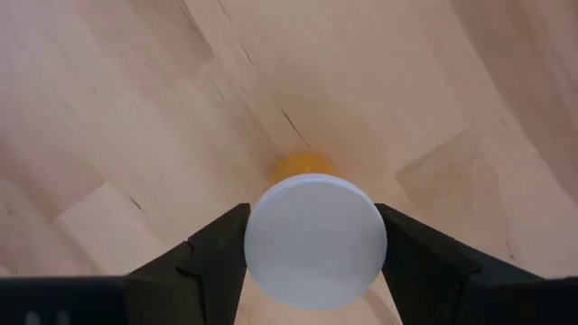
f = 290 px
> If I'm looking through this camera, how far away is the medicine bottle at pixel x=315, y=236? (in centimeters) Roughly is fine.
9 centimeters.
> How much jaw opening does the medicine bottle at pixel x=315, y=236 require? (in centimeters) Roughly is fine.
It's about 4 centimeters across.
